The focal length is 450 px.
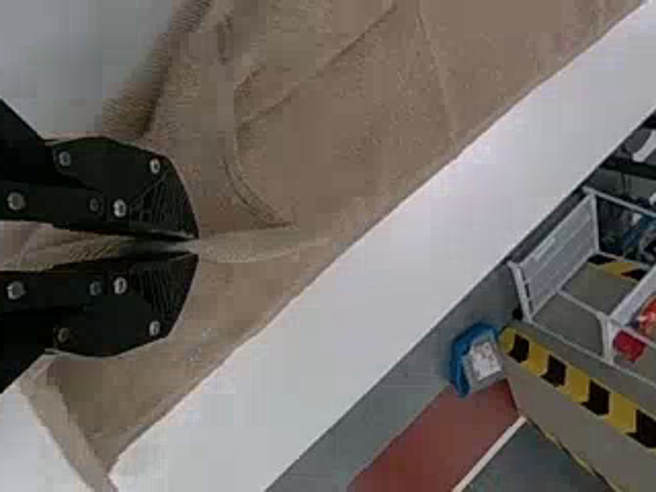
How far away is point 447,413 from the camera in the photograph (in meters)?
2.124

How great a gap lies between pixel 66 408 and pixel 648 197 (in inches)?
114.96

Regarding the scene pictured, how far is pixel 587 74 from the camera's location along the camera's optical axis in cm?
43.3

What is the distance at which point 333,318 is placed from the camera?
14.55 inches

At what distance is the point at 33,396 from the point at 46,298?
163 mm

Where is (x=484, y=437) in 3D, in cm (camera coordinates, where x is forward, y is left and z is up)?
(243.6, -87.5, -106.8)

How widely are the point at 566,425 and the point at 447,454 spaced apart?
601mm

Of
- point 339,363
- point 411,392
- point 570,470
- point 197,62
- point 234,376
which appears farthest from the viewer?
point 570,470

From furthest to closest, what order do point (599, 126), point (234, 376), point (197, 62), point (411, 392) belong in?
point (411, 392) > point (599, 126) > point (234, 376) > point (197, 62)

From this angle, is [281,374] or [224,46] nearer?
[224,46]

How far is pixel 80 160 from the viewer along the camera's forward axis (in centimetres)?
14.5

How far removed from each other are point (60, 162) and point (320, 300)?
0.240 meters

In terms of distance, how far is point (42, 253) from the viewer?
0.221m

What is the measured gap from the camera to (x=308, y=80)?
0.285 meters

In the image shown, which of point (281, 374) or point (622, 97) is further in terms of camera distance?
point (622, 97)

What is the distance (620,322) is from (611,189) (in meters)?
0.921

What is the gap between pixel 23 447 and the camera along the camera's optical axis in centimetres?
27.0

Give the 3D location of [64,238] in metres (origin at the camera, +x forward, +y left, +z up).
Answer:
(0.222, 0.129, 0.004)

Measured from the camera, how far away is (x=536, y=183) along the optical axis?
0.450 meters

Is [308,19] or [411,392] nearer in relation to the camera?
[308,19]

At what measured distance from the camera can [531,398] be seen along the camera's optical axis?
7.287 feet

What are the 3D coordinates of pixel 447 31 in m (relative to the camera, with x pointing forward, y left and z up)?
(0.322, -0.088, 0.158)

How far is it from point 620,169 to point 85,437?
2.245 m
